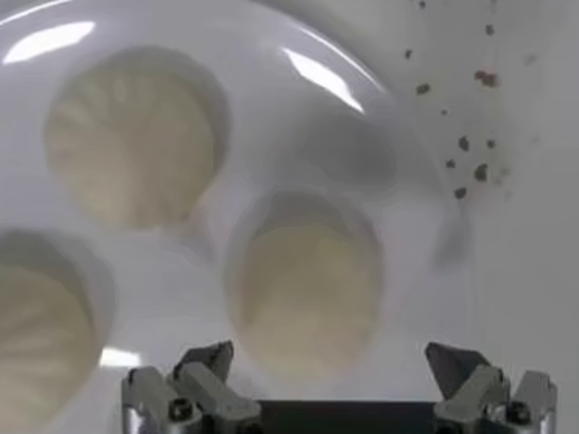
Prompt: What's the length of the vector from point [97, 86] to point [385, 283] in millimeters? No need to be exact. Tell me briefly.
Response: Just about 181 millimeters.

Prompt: Straight-line distance, point [162, 56] to point [439, 31] in millimeters? No need to be exact. Tell me briefly.
Response: The distance is about 154 millimeters.

Prompt: Find the distance between point [567, 307] and point [562, 287]. Measure in millimeters. No need to be exact. Tell me briefly.
Response: They're about 13 millimeters apart.

Prompt: So how far away from us is point [115, 86] in this picture in millimeters? No need to be exact. Tell me briefly.
Response: That's 263 millimeters.

Prompt: What depth would a depth sensor at the camera report for point [385, 283] in millimeters? No need to be exact. Tell me briefly.
Response: Approximately 283 millimeters.

Prompt: Camera distance of point [567, 307] in millimeters? No need to be exact. Tell me briefly.
Response: Point [567, 307] sits about 300 millimeters away.

